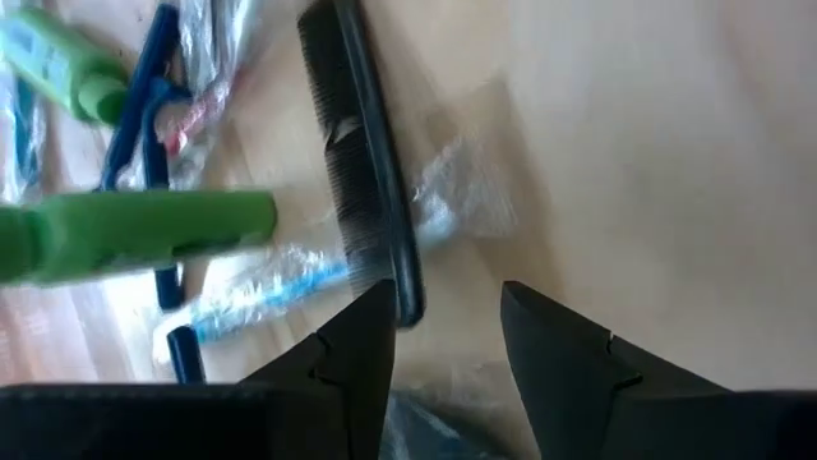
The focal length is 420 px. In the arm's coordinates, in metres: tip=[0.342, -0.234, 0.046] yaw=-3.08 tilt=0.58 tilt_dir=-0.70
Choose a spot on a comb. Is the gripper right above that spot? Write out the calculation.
Comb: at (364, 166)
Spot straight below the gripper: (483, 294)
Gap right in the image ≈ -0.037 m
Gap up in the image ≈ 0.043 m
Image right, in the arm's axes = (cos(yaw), sin(yaw)) = (cos(-3.08), sin(-3.08)) = (-0.998, -0.062)
Image up, in the arm's axes = (-sin(yaw), cos(yaw)) = (0.062, -0.998)
Move = gap right · image right + gap up · image up = -0.037 · (-0.998, -0.062) + 0.043 · (0.062, -0.998) = (0.040, -0.041) m
Goal = tip + move = (0.342, -0.234) + (0.040, -0.041) = (0.382, -0.275) m
Length of the move = √(0.040² + (-0.041)²) = 0.057 m
Lined up (within 0.02 m)? 0.057 ≥ 0.02, so no
